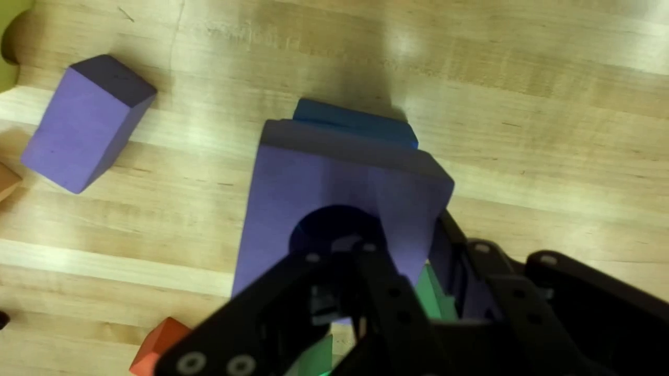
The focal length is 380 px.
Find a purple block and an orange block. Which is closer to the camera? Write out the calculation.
Purple block: pixel (103, 97), depth ~ 21.2 cm
Orange block: pixel (170, 330), depth ~ 33.1 cm
Compare the depths: 21.2 < 33.1
Answer: purple block
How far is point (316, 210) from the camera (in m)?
0.149
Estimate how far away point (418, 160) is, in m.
0.160
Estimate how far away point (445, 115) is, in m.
0.250
